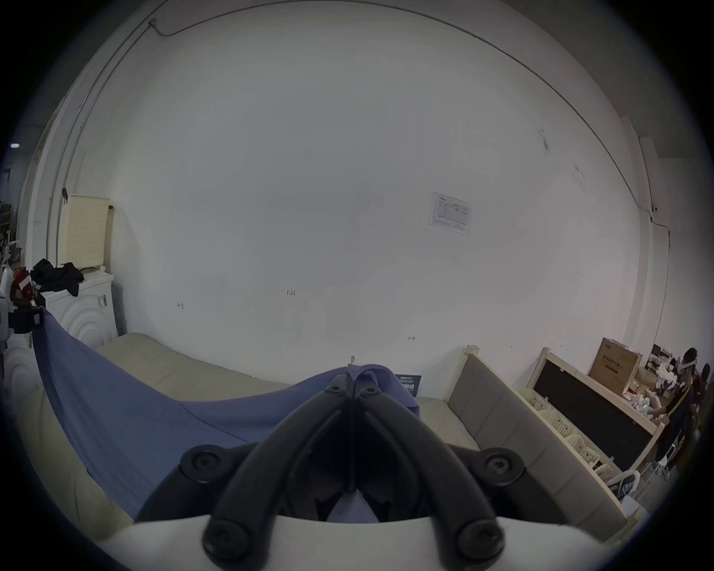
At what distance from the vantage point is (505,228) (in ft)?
3.040

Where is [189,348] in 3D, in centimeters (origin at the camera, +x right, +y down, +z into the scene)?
(-94.3, 34.9, 90.9)

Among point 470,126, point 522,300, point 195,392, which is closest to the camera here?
point 195,392

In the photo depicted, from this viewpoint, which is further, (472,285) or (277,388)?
(472,285)

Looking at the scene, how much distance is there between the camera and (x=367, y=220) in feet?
2.893

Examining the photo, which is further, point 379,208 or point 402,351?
point 402,351

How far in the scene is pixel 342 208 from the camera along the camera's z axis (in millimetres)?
863

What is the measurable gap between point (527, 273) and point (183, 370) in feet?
6.339

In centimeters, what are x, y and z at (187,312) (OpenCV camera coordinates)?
(-89.9, 14.2, 87.9)

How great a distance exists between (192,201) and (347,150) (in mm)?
792

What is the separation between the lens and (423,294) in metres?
0.962

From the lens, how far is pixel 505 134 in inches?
31.91

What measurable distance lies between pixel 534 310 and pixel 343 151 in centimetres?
143.0

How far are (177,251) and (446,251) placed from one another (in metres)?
1.354

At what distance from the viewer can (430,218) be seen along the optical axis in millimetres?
900

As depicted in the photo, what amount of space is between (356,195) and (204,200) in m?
0.736

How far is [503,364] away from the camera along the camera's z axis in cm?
108.9

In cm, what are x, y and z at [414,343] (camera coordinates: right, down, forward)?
(28.4, 28.6, 100.3)

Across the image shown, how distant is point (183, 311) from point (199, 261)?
0.302 metres

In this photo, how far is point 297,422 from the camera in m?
0.065

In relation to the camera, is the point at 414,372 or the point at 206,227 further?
the point at 414,372

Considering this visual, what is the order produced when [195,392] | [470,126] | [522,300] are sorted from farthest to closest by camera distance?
[522,300], [470,126], [195,392]

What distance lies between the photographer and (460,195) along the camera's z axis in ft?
2.906
